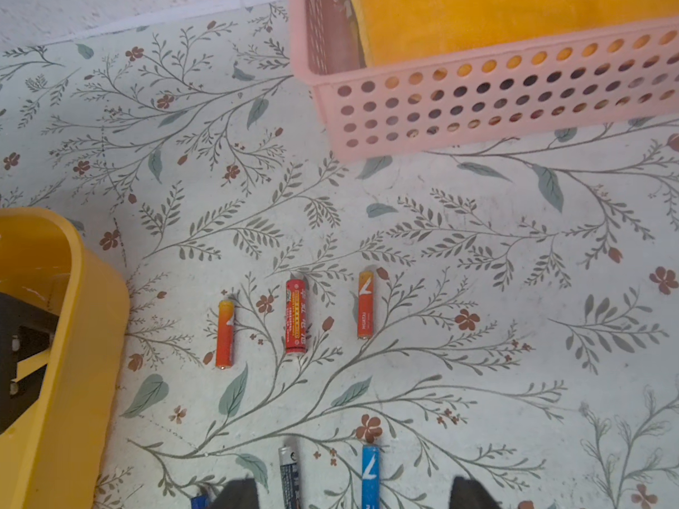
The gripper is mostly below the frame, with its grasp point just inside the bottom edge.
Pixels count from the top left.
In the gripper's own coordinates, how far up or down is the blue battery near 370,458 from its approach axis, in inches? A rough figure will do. In the tool frame, the vertical correction needed to align with the blue battery near 370,458 is 4 in down.
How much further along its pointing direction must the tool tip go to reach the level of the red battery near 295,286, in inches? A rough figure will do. It's 7 in.
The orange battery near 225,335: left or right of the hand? Looks like left.
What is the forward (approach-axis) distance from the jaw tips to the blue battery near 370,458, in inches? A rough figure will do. Close to 4 in.
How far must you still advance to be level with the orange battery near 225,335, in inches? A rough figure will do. It's 6 in.
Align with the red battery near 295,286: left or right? I'd say left.
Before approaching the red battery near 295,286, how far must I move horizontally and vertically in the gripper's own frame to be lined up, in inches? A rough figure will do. In the gripper's own frame, pointing the fingers straight at the red battery near 295,286 calls for a shift of 2 in left and 1 in down.
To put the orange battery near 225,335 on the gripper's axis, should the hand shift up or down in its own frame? For pointing at the orange battery near 225,335, the required vertical shift in the gripper's own frame is down.
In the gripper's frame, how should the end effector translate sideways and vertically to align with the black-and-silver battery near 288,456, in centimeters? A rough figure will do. The in-plane displacement from the gripper axis to the black-and-silver battery near 288,456 amounts to 4 cm left and 9 cm down.
